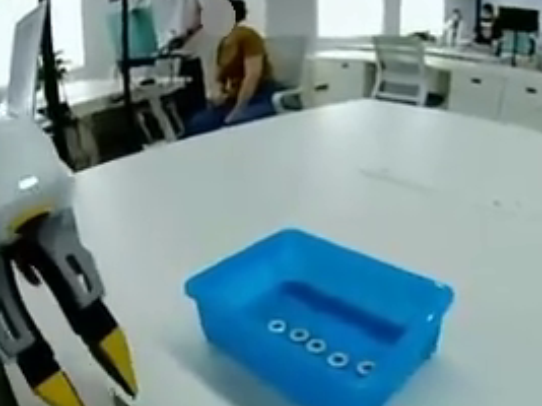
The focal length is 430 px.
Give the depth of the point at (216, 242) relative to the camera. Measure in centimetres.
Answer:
About 48.9 cm from the camera.
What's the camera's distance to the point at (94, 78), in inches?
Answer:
Maybe 158.8 in.
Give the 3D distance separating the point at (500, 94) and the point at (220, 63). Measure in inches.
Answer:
Just about 67.8 in.
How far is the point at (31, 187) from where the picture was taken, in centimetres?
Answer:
I'd estimate 18.6 cm.
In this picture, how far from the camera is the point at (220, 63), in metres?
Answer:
Around 2.380 m.
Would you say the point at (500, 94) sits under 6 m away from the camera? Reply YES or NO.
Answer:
YES
